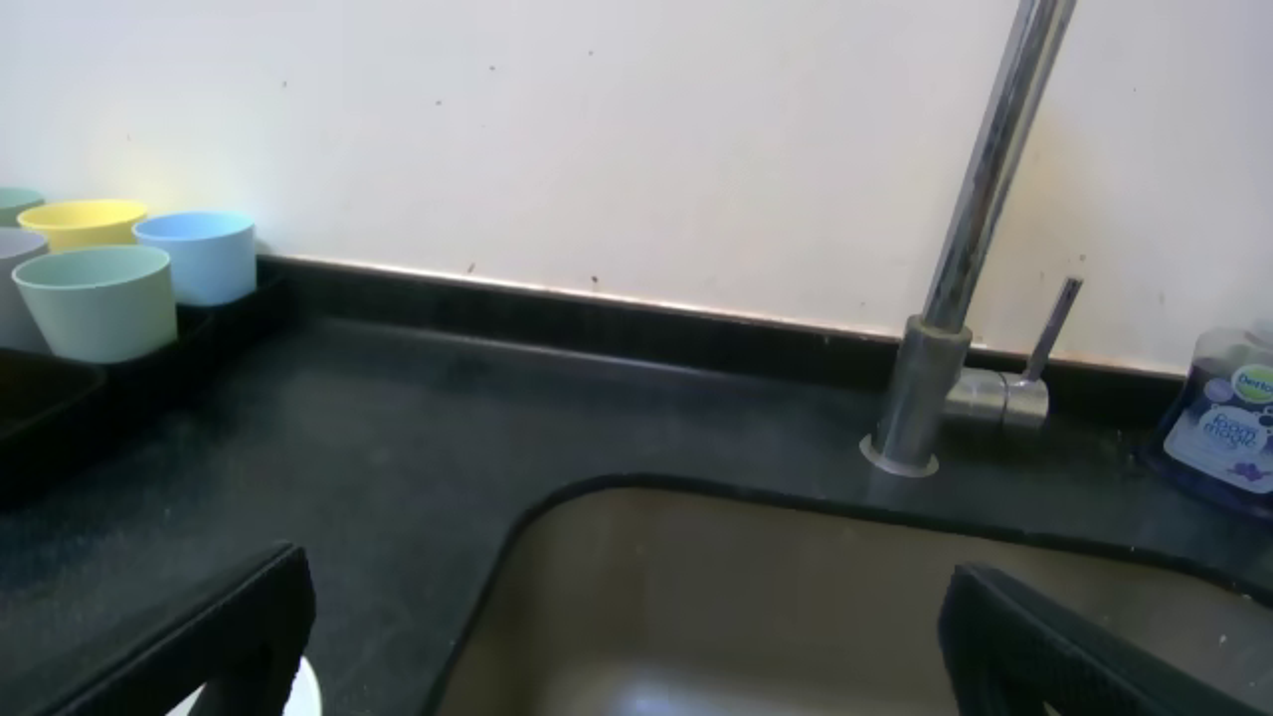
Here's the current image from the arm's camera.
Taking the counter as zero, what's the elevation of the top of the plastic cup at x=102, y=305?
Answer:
8.7 cm
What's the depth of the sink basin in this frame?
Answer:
30.9 cm
